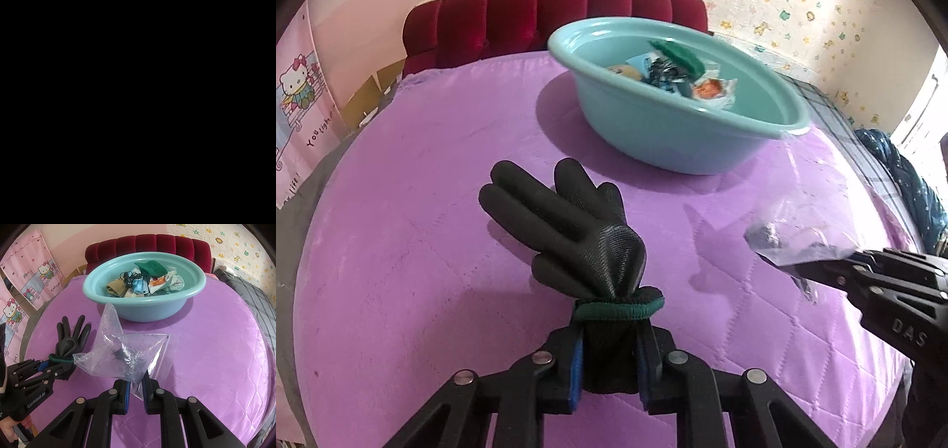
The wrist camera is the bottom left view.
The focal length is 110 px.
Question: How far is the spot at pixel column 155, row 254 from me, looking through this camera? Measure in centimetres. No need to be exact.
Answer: 24 centimetres.

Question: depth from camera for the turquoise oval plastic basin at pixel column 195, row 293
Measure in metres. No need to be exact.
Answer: 0.12 metres.

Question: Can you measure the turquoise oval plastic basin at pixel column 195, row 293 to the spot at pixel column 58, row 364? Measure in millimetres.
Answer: 238 millimetres.

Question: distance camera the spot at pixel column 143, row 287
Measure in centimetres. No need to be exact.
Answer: 23 centimetres.

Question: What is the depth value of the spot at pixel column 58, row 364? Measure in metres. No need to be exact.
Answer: 0.14 metres.

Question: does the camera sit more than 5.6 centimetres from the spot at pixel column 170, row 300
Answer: Yes.

